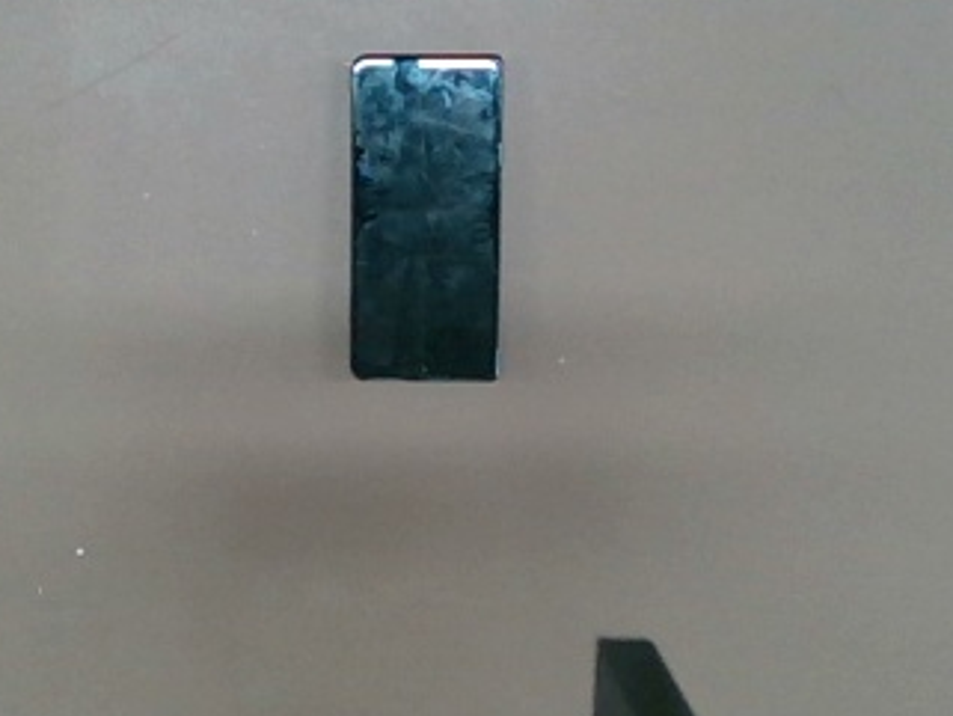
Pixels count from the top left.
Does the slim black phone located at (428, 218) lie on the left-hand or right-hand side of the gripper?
right

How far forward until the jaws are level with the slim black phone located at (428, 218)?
39.2 centimetres

